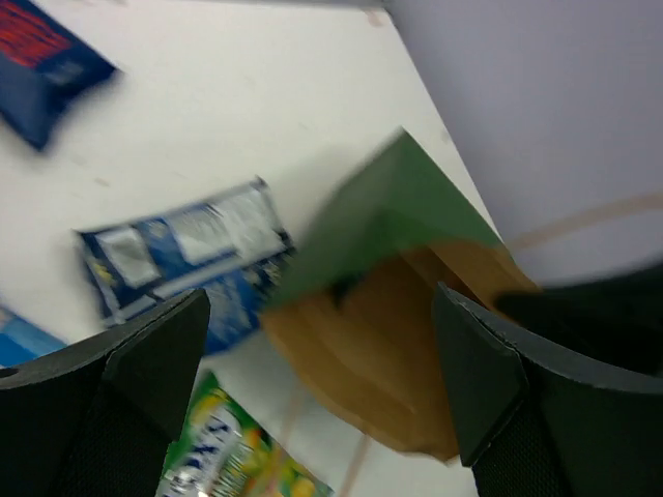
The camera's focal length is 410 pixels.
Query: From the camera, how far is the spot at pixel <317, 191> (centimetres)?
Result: 49.4
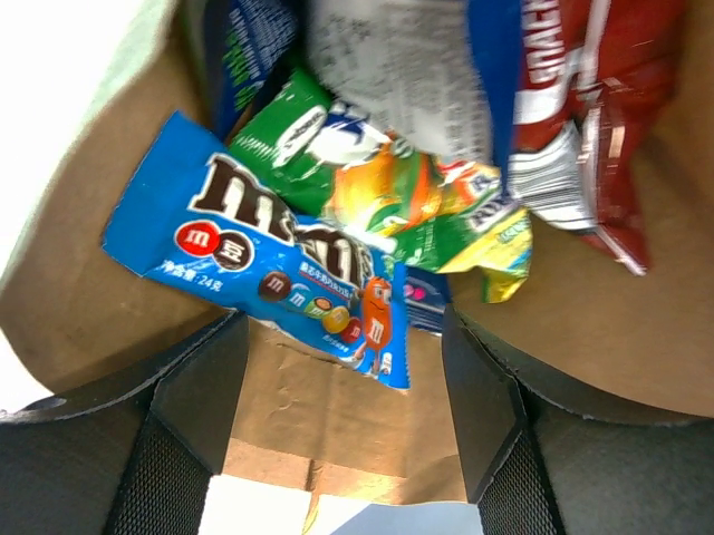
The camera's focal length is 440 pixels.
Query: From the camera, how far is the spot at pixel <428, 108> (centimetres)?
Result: 15.3
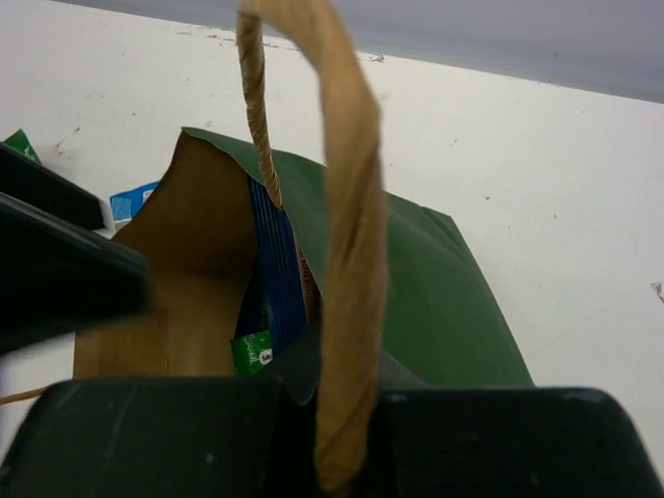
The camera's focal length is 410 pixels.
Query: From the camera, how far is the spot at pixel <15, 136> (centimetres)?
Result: 43.8
